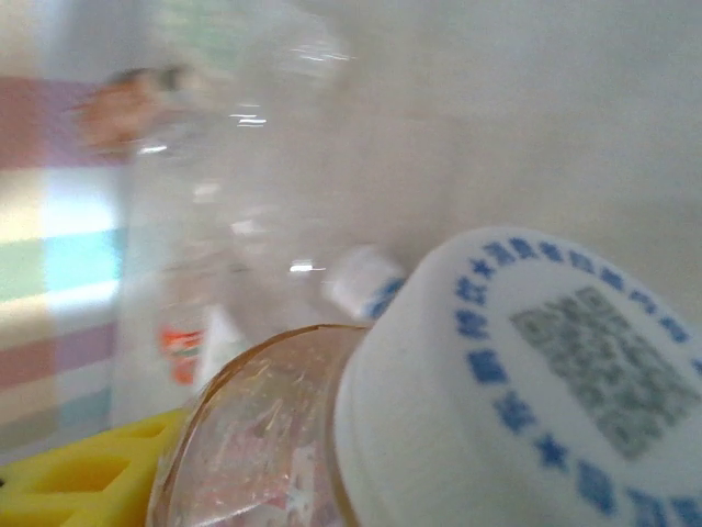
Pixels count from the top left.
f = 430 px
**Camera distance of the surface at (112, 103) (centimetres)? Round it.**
30 centimetres, roughly.

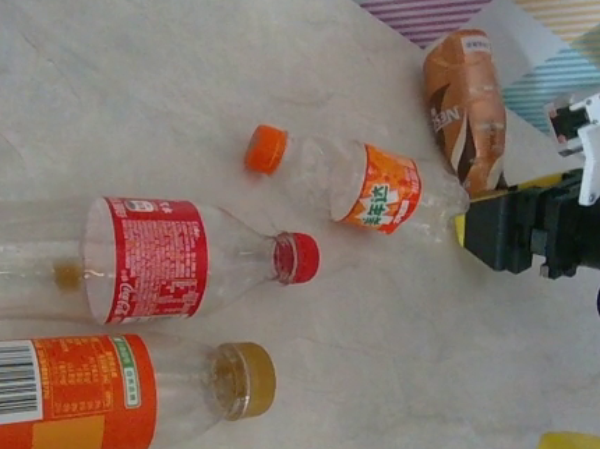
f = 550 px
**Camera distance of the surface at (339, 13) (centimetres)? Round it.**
49 centimetres, roughly.

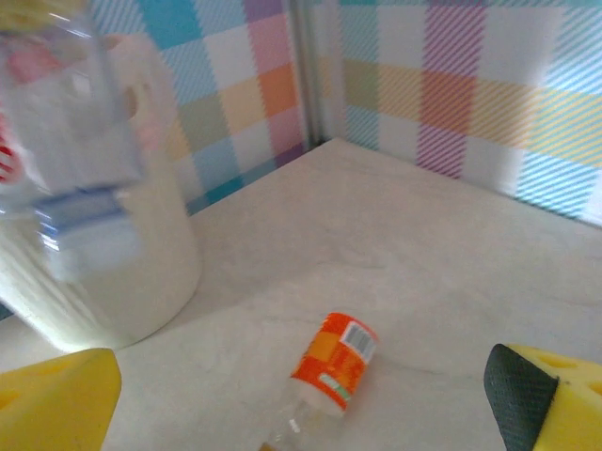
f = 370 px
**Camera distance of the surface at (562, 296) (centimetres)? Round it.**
41 centimetres, roughly.

